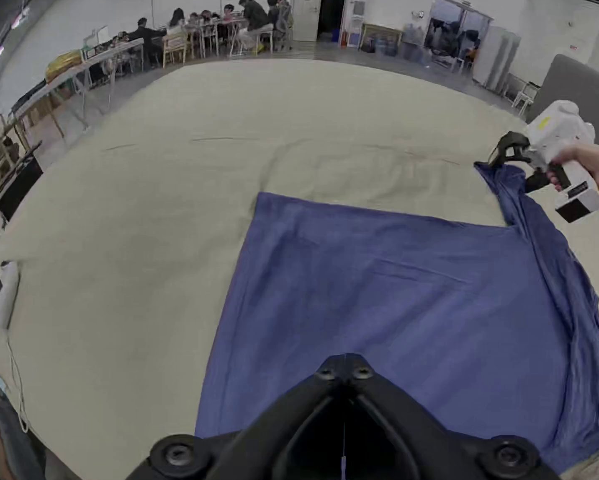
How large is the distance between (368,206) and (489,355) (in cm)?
23.1

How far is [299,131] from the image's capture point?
1.389 feet

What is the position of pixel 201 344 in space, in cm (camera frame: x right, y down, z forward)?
(-9.3, 9.2, 19.5)

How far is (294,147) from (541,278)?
1.461 feet

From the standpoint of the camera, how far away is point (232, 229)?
27.5 cm

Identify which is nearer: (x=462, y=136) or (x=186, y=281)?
(x=186, y=281)

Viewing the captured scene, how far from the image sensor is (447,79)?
3612mm

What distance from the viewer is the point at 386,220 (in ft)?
0.925

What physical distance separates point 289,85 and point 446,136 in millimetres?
466

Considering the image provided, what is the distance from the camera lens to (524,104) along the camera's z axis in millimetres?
2761

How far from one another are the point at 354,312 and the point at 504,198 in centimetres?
35.8

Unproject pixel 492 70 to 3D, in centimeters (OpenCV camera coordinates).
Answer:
(434.5, -426.7, 344.4)

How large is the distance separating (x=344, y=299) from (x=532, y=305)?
0.255 m

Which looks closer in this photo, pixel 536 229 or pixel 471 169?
pixel 536 229

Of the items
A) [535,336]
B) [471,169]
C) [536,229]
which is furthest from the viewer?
[471,169]

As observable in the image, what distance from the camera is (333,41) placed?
5012 millimetres

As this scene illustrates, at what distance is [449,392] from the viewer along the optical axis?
6.09 inches

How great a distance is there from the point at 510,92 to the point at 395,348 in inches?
300.33

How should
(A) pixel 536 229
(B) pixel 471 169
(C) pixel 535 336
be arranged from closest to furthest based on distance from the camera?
(C) pixel 535 336
(A) pixel 536 229
(B) pixel 471 169

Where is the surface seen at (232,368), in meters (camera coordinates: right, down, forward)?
(-0.061, 0.107, 0.182)

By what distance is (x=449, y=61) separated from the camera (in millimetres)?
4572

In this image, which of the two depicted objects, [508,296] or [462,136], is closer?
[508,296]

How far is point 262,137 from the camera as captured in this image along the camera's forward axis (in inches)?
16.06
